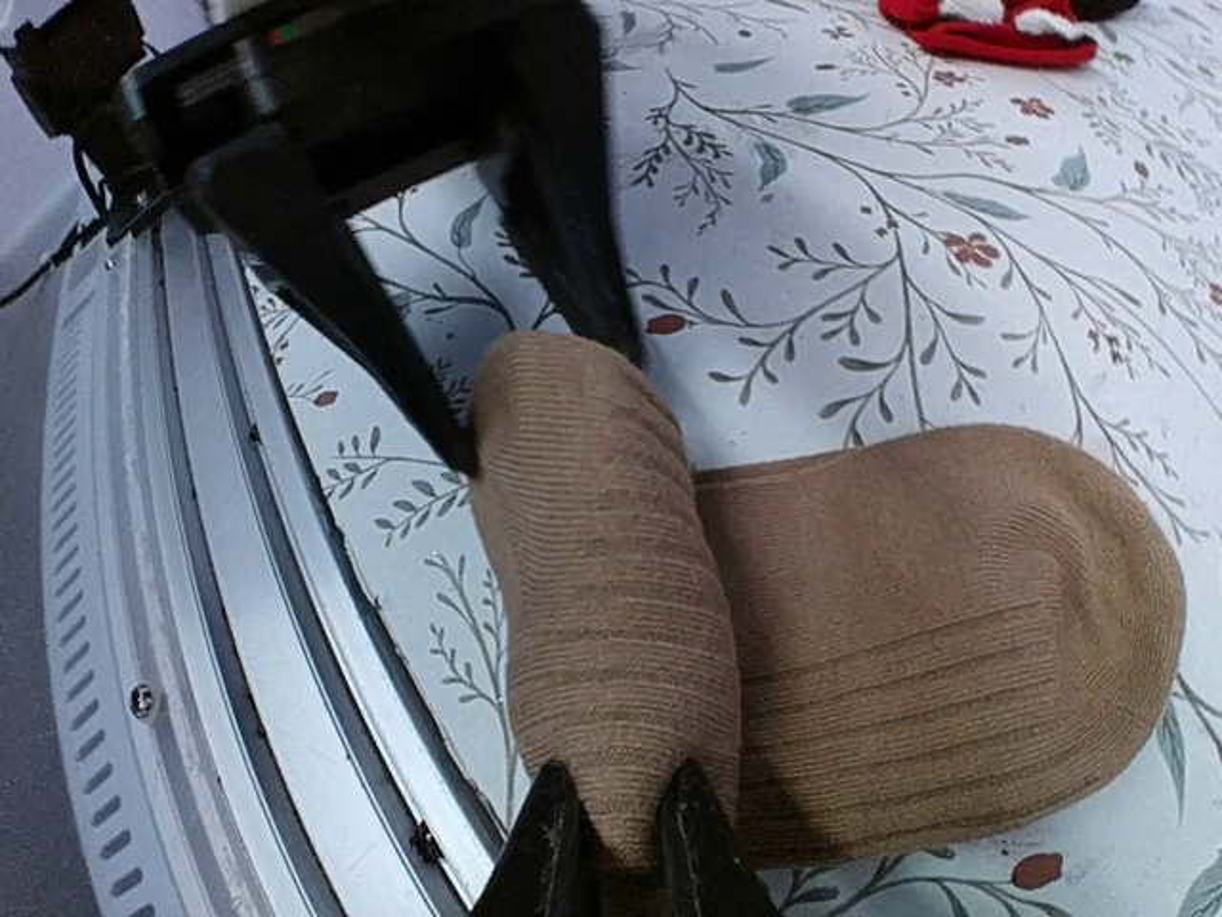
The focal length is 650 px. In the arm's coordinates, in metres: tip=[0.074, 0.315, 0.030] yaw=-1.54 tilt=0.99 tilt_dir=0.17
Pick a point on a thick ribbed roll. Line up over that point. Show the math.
Thick ribbed roll: pixel (602, 612)
Where the gripper would land: (649, 789)
Error right in the image ≈ 0.001 m
Error up in the image ≈ 0.025 m
Image right, in the arm's axes = (cos(yaw), sin(yaw)) = (cos(-1.54), sin(-1.54)) = (0.031, -1.000)
Image up, in the arm's axes = (-sin(yaw), cos(yaw)) = (1.000, 0.031)
Move = error right · image right + error up · image up = 0.001 · (0.031, -1.000) + 0.025 · (1.000, 0.031) = (0.025, 0.000) m
Target = tip + move = (0.074, 0.315) + (0.025, 0.000) = (0.099, 0.315) m
Length of the move = √(0.025² + 0.000²) = 0.025 m
Lined up already (within 0.02 m)? 0.025 ≥ 0.02, so no
